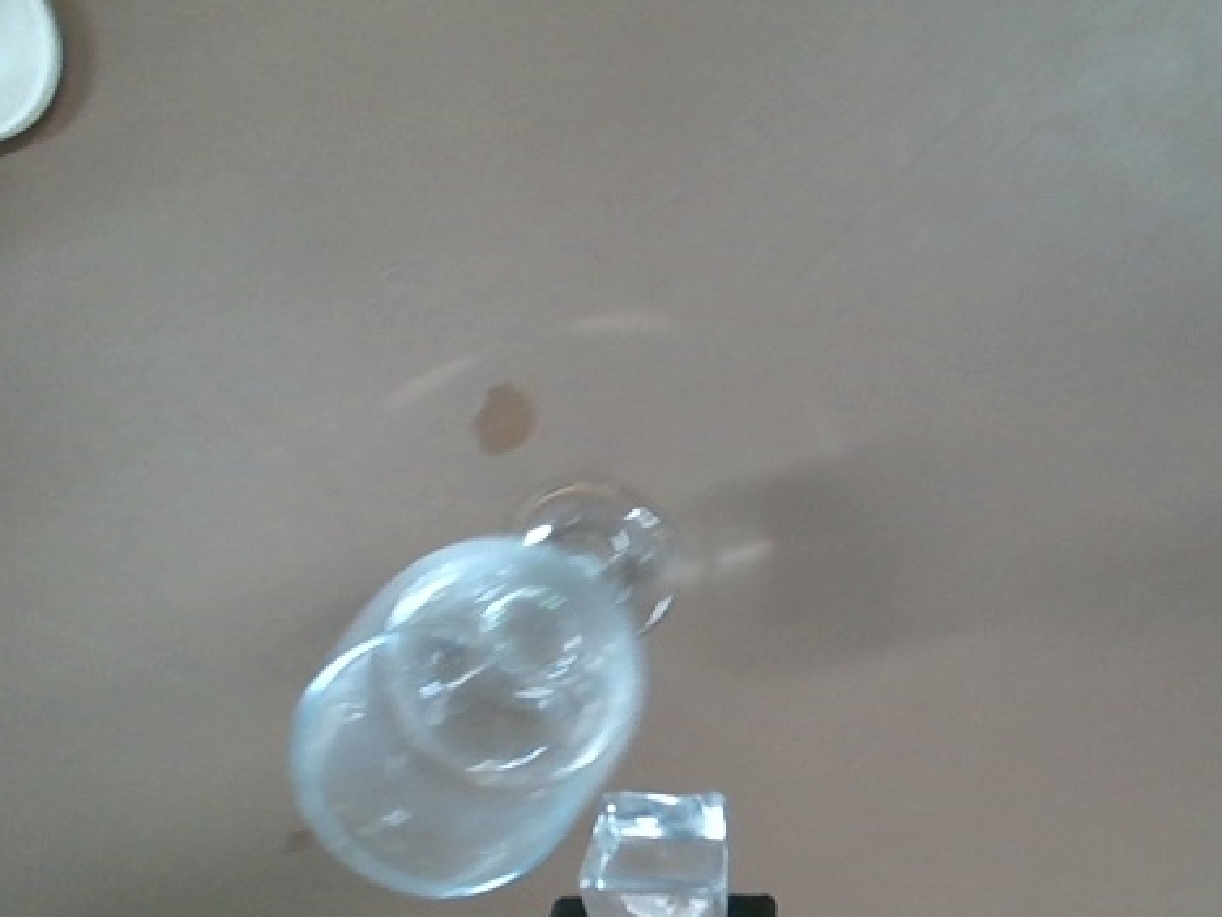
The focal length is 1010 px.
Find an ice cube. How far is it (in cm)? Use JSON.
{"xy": [659, 902], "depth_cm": 15.1}
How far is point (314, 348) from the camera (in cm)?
39.0
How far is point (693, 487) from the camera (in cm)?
39.8
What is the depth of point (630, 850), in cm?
16.2
